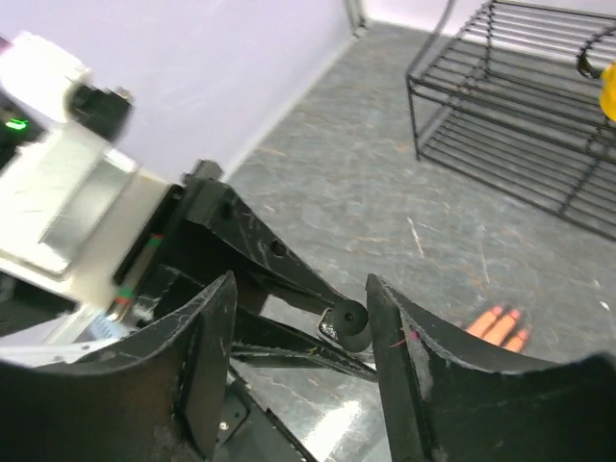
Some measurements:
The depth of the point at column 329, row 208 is 62.0 cm.
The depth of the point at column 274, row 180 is 69.1 cm.
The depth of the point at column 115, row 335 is 64.3 cm.
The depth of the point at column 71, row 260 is 12.6 cm.
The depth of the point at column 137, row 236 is 15.5 cm.
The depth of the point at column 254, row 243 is 17.0 cm.
